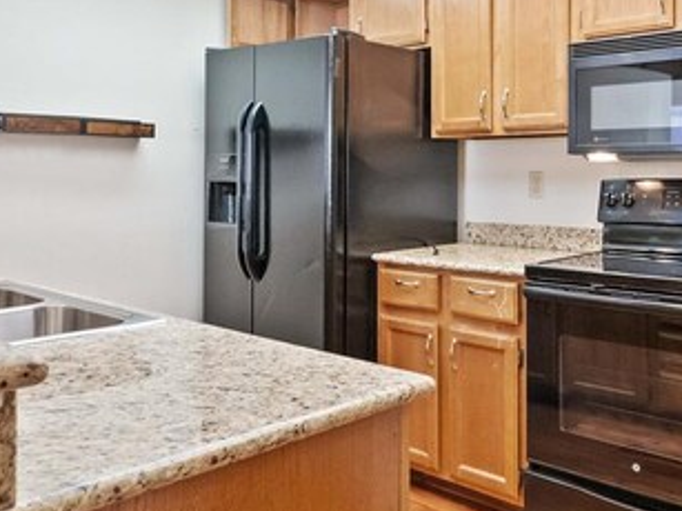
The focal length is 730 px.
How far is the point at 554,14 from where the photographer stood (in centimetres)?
264

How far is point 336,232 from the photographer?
2842 millimetres

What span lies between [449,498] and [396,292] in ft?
2.65

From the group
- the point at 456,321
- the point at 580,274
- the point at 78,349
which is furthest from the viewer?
the point at 456,321

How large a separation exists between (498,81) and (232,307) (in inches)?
59.4

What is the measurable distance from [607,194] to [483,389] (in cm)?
89

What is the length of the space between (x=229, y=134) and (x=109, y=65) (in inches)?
22.6

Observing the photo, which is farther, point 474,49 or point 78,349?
point 474,49

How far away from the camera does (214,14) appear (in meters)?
3.49

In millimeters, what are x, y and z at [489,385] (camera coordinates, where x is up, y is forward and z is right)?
(-459, 2648, 537)

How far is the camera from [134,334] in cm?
146

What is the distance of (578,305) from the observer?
90.8 inches

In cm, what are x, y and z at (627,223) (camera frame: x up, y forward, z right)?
(12, 271, 109)

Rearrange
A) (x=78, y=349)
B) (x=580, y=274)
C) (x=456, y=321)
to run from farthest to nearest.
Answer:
(x=456, y=321)
(x=580, y=274)
(x=78, y=349)

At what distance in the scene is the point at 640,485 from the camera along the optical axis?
2227mm

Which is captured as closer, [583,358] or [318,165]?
[583,358]

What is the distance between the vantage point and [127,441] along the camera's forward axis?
0.88 metres

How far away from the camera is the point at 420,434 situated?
2881mm

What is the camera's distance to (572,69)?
2563 millimetres

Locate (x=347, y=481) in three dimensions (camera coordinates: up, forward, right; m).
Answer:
(-0.30, 1.02, 0.01)

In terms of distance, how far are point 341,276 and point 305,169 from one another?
0.44 metres

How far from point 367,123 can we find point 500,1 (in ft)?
2.36

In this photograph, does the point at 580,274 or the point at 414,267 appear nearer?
the point at 580,274
